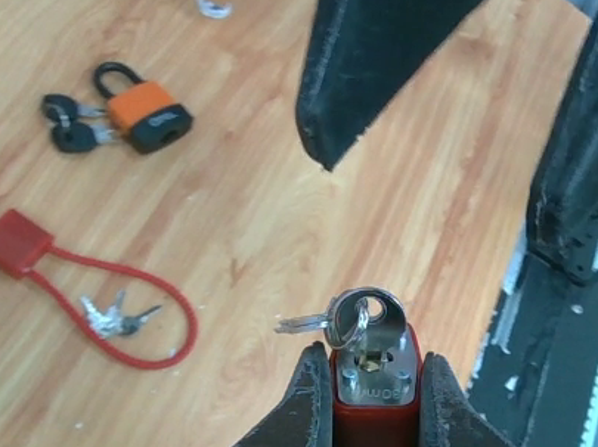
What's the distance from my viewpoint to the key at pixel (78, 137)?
428 mm
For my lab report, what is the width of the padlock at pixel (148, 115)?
44 mm
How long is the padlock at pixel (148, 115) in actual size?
78 mm
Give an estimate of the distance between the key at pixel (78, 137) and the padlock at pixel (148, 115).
48 mm
